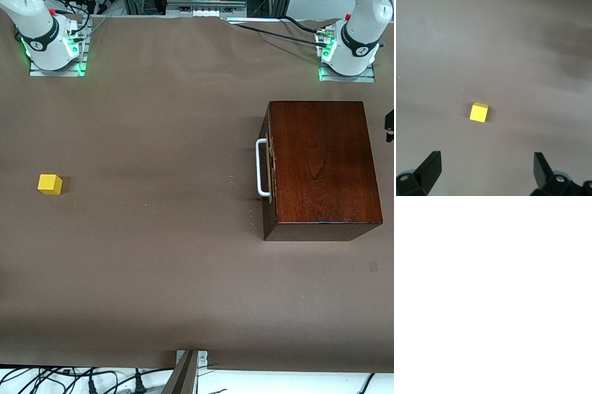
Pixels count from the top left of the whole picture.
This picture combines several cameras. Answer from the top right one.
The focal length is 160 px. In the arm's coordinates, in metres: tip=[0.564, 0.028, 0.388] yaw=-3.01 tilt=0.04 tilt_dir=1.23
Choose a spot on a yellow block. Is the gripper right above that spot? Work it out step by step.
Yellow block: pixel (479, 112)
Spot straight below the gripper: (497, 99)
Error right in the picture: about -0.057 m
Error up in the picture: about -0.036 m
Picture right, in the arm's axes = (cos(yaw), sin(yaw)) = (cos(-3.01), sin(-3.01)) = (-0.991, -0.131)
Picture up, in the arm's axes = (-sin(yaw), cos(yaw)) = (0.131, -0.991)
Move = error right * picture right + error up * picture up = -0.057 * (-0.991, -0.131) + (-0.036) * (0.131, -0.991) = (0.052, 0.043) m
Target = tip + move = (0.564, 0.028) + (0.052, 0.043) = (0.616, 0.071) m
Length of the move = sqrt(0.052^2 + 0.043^2) = 0.067 m
Lined up (within 0.02 m)? 0.067 >= 0.02, so no
